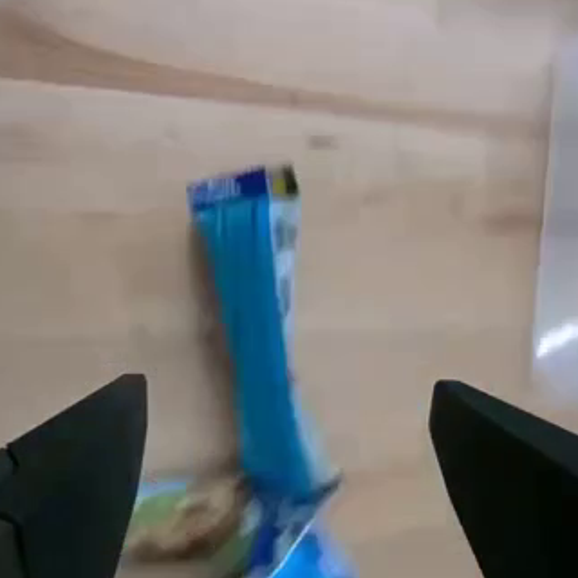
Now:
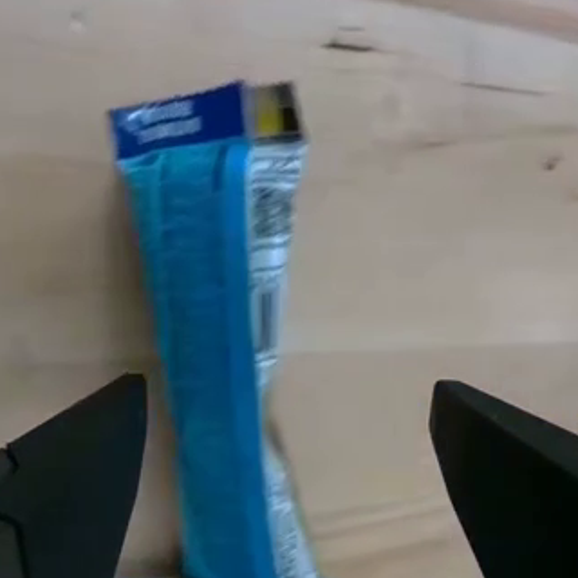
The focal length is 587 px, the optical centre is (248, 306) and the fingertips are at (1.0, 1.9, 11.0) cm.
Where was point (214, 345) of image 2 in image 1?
[256, 316]
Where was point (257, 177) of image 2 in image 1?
[276, 219]
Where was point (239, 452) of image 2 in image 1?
[275, 384]
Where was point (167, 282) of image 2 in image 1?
[225, 282]
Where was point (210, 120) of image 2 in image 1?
[245, 186]
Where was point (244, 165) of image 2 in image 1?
[268, 211]
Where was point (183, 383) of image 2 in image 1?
[238, 340]
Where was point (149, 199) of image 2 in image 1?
[215, 234]
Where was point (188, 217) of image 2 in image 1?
[237, 243]
